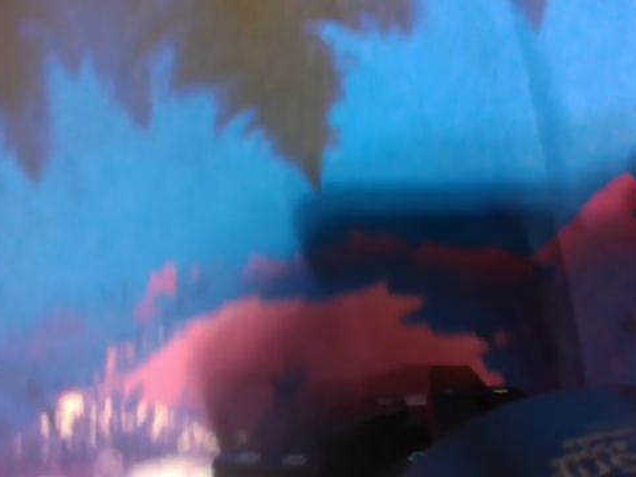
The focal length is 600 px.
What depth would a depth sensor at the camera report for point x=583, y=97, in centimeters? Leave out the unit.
19.6

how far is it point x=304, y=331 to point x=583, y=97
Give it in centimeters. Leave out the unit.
12.5

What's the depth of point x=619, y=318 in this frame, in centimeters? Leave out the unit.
21.4

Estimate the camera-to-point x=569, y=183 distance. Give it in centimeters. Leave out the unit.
20.2

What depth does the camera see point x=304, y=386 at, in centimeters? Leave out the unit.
22.0

